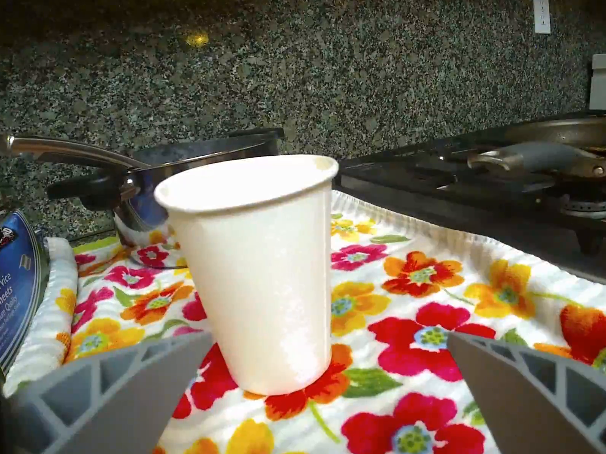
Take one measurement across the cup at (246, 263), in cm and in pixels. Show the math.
Physical span ≈ 12.2 cm
Opposite edges: (246, 158), (246, 390)
Span in pixels = 390 − 158 = 232 px
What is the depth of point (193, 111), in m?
0.563
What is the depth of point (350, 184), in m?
0.537
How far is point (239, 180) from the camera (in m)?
0.194
